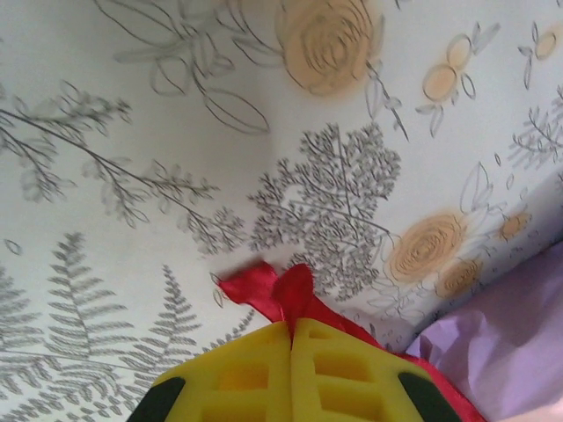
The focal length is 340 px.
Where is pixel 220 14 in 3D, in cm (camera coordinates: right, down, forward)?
(-1.5, -4.5, 7.8)

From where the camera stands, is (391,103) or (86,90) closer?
(86,90)

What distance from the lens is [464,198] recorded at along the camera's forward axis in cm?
14.7

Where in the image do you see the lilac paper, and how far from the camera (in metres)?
(519, 334), 0.154 metres

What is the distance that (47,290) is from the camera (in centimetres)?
10.2

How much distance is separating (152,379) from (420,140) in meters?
0.14

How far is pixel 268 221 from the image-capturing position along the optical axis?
4.59 inches

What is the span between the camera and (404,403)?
55mm

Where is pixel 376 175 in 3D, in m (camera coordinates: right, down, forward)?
(0.033, -0.013, 0.122)

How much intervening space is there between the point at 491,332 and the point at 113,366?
0.17 m

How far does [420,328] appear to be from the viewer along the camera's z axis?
200 millimetres

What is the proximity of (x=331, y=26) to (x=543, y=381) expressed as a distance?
0.17 metres

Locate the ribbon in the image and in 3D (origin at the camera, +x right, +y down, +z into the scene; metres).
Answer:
(272,291), at (-0.005, 0.029, 0.126)

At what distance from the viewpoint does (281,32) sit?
8.5cm

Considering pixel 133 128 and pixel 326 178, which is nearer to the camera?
pixel 133 128

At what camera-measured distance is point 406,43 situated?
0.322ft

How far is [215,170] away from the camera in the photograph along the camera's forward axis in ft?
0.33

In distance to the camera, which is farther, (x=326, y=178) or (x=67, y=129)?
(x=326, y=178)

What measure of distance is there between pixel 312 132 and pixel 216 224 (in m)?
0.04
